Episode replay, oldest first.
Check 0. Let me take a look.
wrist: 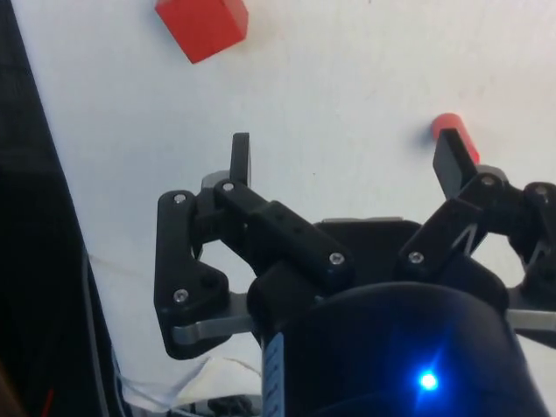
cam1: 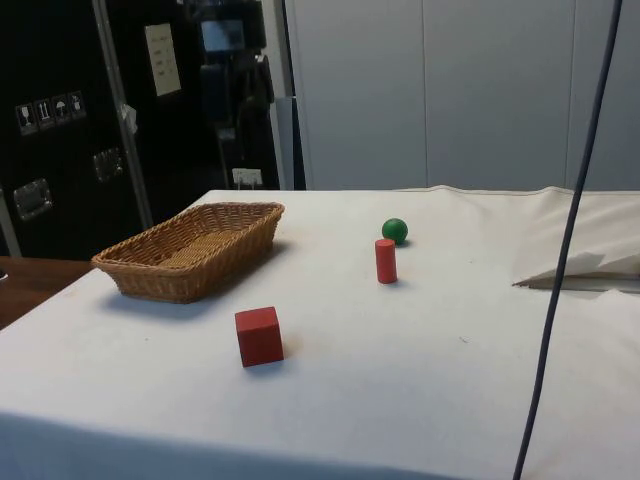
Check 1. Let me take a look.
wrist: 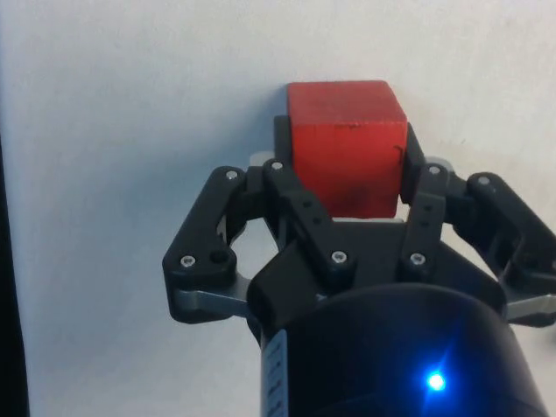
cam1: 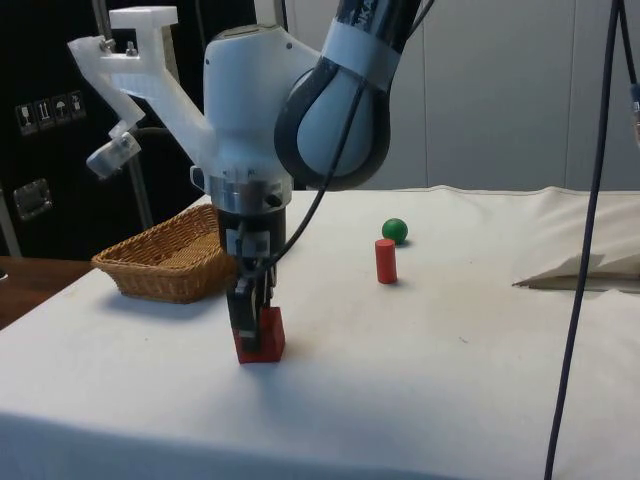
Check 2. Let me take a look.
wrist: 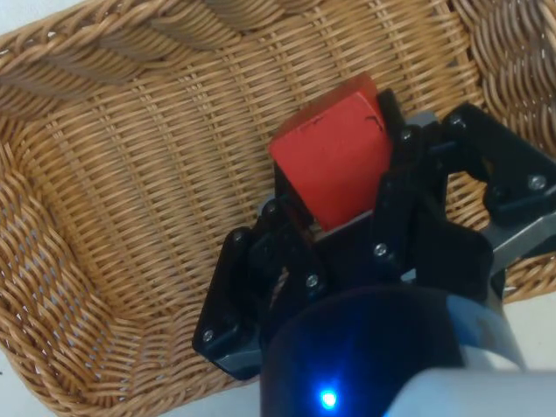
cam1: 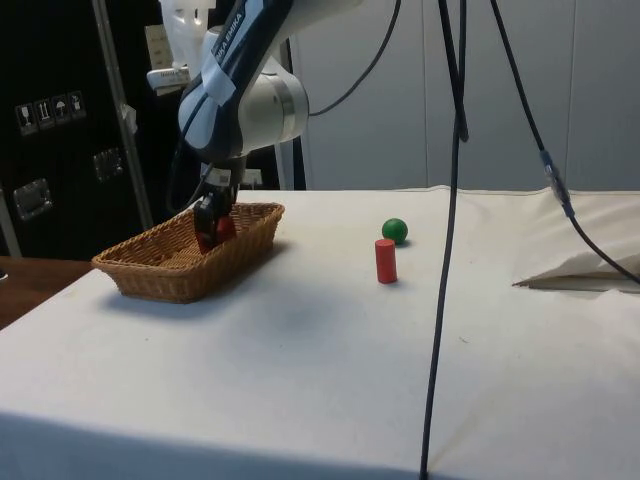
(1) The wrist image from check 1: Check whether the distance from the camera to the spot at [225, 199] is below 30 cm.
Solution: Yes.
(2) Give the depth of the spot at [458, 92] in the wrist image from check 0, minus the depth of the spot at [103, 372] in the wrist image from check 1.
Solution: 11.4 cm.
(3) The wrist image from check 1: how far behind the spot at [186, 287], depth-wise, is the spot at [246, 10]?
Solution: 9.4 cm.
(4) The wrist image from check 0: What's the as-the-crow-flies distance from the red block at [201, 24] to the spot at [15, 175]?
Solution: 128.8 cm.
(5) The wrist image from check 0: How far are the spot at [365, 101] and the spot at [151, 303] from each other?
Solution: 38.7 cm.
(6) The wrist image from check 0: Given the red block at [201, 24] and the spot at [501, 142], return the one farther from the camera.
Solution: The spot at [501, 142].
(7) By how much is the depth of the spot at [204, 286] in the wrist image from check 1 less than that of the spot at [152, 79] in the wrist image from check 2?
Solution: 12.6 cm.
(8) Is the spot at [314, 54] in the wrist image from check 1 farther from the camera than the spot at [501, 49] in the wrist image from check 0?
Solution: No.
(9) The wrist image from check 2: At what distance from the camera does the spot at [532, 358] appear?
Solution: 33.3 cm.
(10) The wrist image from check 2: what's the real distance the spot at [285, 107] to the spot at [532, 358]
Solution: 22.0 cm.
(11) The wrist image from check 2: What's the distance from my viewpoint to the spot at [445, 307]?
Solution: 11.5 cm.
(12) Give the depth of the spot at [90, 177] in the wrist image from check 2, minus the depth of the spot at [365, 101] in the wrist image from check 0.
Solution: -20.2 cm.
